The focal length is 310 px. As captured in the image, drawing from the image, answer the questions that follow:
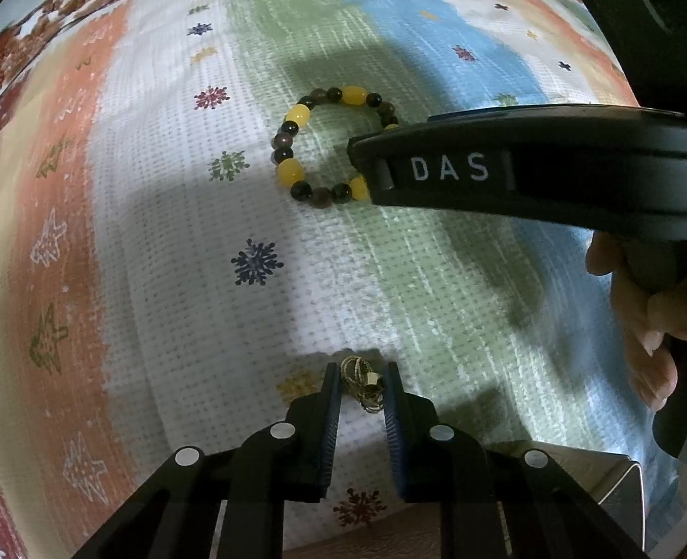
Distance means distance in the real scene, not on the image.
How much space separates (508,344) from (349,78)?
0.182 meters

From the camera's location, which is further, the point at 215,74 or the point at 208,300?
the point at 215,74

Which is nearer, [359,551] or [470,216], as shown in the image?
[359,551]

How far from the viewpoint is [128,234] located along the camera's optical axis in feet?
0.435

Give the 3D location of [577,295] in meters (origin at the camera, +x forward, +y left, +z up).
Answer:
(0.141, -0.133, -0.007)

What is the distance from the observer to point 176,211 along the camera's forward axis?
138mm

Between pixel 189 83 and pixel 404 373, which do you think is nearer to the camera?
pixel 404 373

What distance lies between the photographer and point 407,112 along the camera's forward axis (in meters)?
0.166

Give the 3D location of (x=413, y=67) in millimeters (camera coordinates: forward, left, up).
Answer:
(178, -46, 151)

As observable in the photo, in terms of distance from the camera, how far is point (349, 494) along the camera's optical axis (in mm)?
109

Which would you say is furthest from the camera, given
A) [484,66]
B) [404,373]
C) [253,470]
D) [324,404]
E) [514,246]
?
[484,66]

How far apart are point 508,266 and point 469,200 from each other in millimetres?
99

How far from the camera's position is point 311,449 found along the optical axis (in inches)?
2.85

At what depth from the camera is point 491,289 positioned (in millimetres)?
138

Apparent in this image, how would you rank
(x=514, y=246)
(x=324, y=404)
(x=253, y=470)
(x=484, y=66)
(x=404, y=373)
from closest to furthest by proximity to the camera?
(x=253, y=470) < (x=324, y=404) < (x=404, y=373) < (x=514, y=246) < (x=484, y=66)

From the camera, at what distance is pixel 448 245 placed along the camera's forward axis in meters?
0.143

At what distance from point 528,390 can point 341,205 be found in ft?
0.423

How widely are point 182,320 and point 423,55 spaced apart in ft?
0.766

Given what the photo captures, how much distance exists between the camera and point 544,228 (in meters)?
0.151

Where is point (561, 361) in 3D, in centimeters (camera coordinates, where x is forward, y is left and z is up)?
(13.1, -11.5, -4.2)

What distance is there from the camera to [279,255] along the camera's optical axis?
13.5 cm

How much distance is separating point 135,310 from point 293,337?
7.8 centimetres

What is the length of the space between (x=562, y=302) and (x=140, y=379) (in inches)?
8.47
